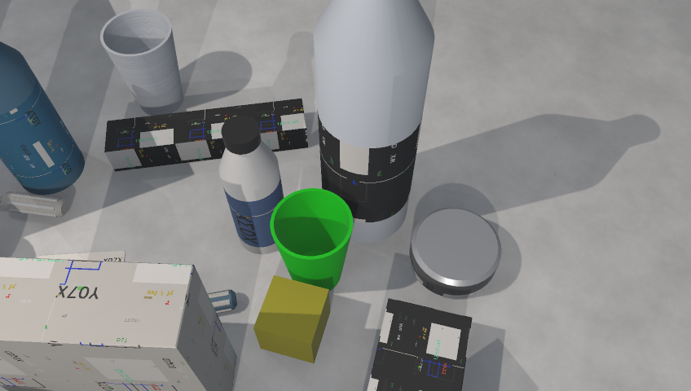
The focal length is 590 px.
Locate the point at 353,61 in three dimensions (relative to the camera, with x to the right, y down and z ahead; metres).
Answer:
(0.005, -0.091, 0.404)

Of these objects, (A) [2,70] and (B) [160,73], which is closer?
(A) [2,70]

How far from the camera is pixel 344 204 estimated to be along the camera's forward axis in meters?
0.514

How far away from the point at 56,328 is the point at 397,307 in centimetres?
26.8

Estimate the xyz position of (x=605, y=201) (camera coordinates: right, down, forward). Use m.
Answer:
(0.274, 0.006, 0.628)

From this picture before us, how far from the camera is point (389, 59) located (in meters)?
0.402

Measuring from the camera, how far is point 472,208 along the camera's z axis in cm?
62.4

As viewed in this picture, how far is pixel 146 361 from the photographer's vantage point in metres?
0.377

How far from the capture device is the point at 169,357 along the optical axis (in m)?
0.368

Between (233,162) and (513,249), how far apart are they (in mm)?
295

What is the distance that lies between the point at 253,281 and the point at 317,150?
0.560 feet

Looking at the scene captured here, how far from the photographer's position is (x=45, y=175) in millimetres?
608

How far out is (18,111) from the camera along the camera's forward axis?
1.766 feet

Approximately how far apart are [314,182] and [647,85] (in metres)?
0.424

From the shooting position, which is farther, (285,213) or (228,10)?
(228,10)

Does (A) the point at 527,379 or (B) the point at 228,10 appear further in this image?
(B) the point at 228,10

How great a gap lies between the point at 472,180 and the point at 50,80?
52.0cm

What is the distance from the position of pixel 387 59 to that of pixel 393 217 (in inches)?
8.27

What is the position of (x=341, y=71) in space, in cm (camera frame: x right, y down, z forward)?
(-0.3, -8.6, 41.1)

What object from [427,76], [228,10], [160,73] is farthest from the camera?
[228,10]

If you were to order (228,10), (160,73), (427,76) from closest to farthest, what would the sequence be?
(427,76), (160,73), (228,10)

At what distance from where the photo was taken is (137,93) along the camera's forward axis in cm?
65.9

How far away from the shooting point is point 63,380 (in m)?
0.422
